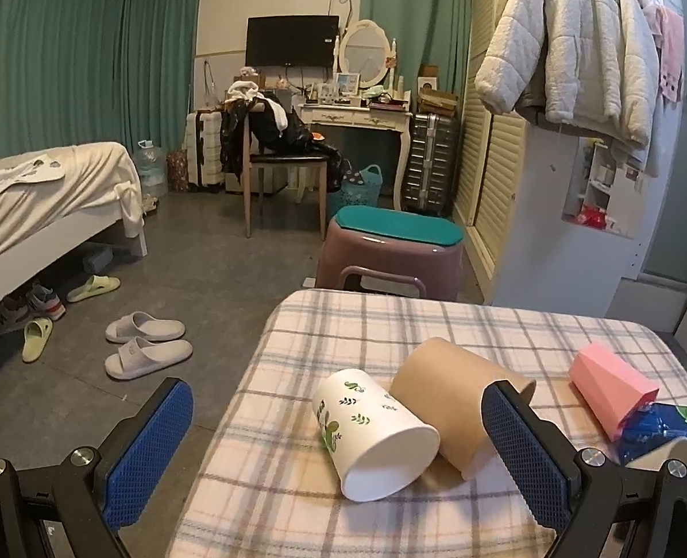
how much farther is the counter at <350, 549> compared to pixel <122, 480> 4.5 in
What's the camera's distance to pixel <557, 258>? 46.4 in
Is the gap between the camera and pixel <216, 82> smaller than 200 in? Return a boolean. true
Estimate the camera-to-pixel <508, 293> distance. 51.1 in
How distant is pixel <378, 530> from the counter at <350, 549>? 0.9 in
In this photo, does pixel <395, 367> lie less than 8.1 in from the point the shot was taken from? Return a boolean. false
